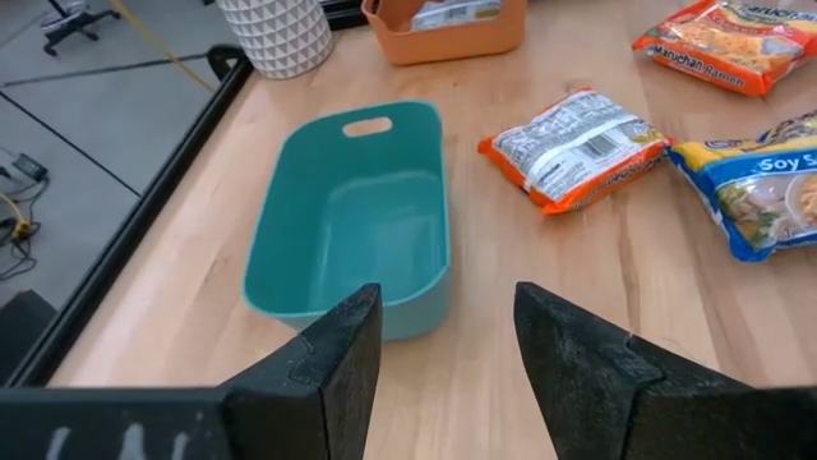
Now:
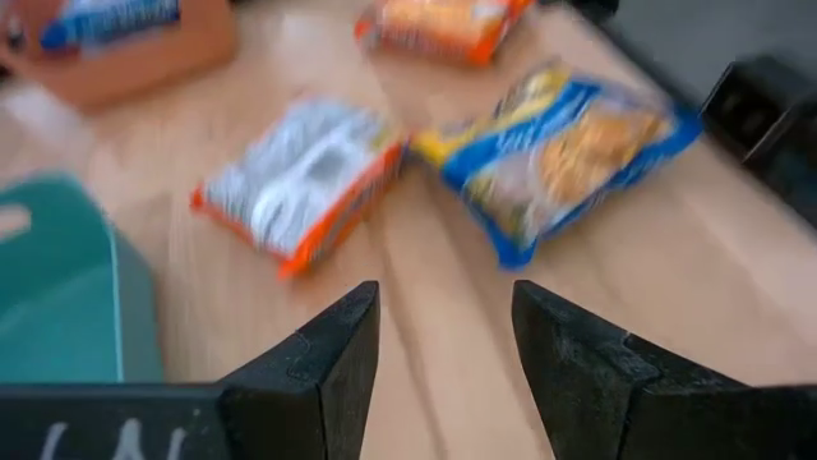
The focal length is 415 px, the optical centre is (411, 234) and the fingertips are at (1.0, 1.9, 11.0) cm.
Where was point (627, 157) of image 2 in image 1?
out of view
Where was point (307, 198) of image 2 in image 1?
[580, 165]
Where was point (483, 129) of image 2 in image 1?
[750, 148]
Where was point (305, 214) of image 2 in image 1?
[577, 175]
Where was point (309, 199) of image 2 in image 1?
[582, 167]
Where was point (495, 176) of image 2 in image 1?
[751, 188]
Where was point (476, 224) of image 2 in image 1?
[715, 219]
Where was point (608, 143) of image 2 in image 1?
out of view
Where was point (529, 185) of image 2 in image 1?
[784, 202]
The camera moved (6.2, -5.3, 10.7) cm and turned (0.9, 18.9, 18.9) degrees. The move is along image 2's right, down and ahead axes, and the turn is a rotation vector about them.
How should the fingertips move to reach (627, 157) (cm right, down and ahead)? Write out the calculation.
Match in image 1: out of view, so can't triangulate
Depth ≈ 22.9 cm
Right of the camera = (x − centre x) × depth / focal length = (627 − 411) × 22.9 / 415 = 11.9 cm
Down from the camera = (y − centre y) × depth / focal length = (157 − 234) × 22.9 / 415 = -4.2 cm
From the fingertips = (right, down, depth) − fingertips = (11.9, -4.2, 22.9) − (1.0, 1.9, 11.0) = (10.9, -6.1, 11.9) cm
Would closing now pinch that exact spot? no
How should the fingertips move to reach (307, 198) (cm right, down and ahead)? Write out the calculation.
Match in image 1: (580, 165)
Lens distortion: small
Corrected for the turn = (580, 165) rotated by (-0.9, -18.9, -18.9) degrees = (409, 150)
Disparity in x = 409 − 307 = 102 px
Pixels from centre = 409 − 411 = -2 px
Depth = (focal length × move right − pixels from centre × move ahead) / disparity = (415 × 6.2 − (-2) × 10.7) / 102 = (2573 − (-21.4)) / 102 = 2594.4 / 102 = 25.4 cm
Right of the camera = (x − centre x) × depth / focal length = (307 − 411) × 25.4 / 415 = -6.4 cm
Down from the camera = (y − centre y) × depth / focal length = (198 − 234) × 25.4 / 415 = -2.2 cm
From the fingertips = (right, down, depth) − fingertips = (-6.4, -2.2, 25.4) − (1.0, 1.9, 11.0) = (-7.4, -4.1, 14.4) cm
Would closing now pinch that exact spot? no
